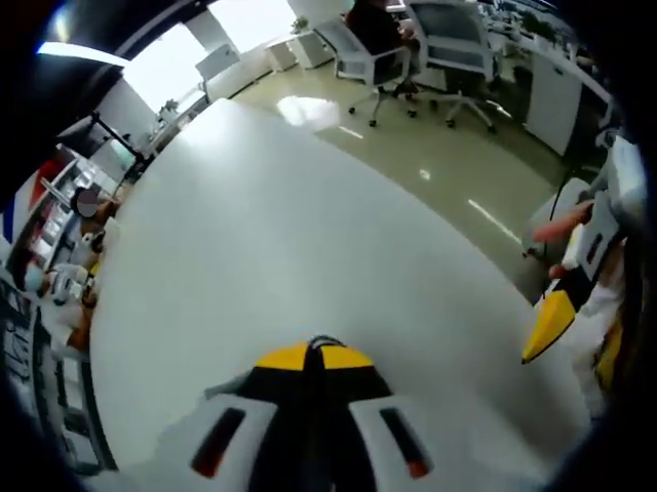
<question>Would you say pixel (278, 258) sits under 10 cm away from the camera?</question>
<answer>no</answer>
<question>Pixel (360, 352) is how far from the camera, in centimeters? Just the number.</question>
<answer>17.6</answer>
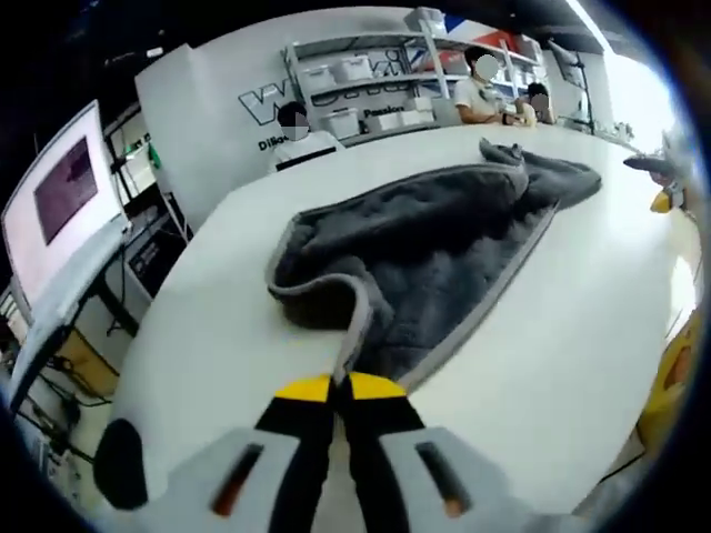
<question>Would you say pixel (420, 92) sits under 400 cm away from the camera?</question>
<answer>yes</answer>
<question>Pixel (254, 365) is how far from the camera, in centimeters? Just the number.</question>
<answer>16.6</answer>
